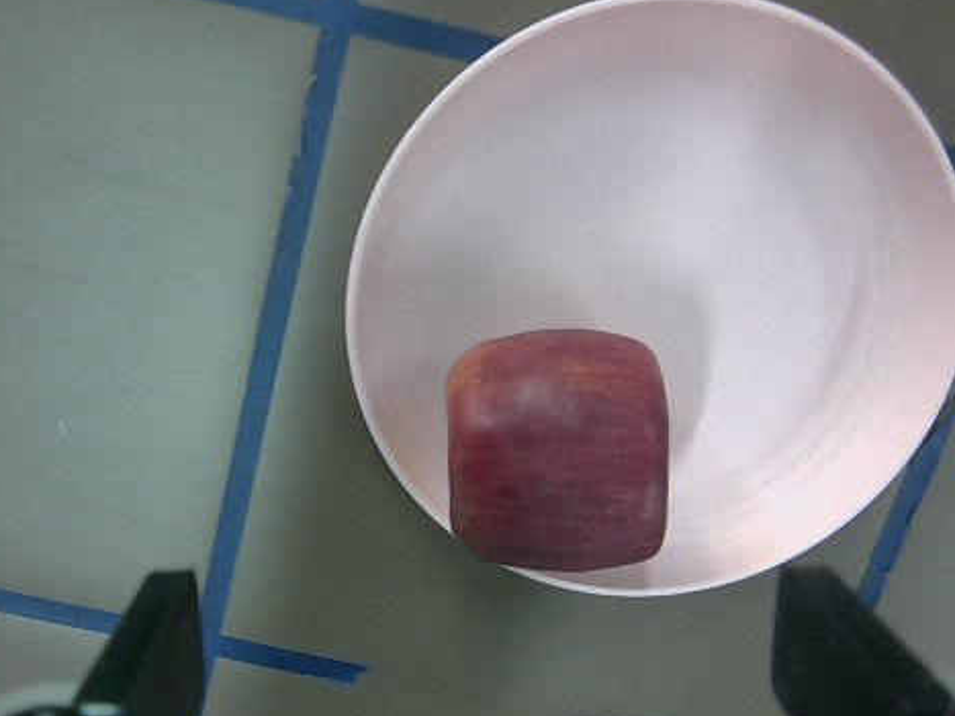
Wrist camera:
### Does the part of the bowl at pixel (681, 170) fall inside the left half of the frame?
no

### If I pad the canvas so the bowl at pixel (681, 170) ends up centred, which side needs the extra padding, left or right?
right

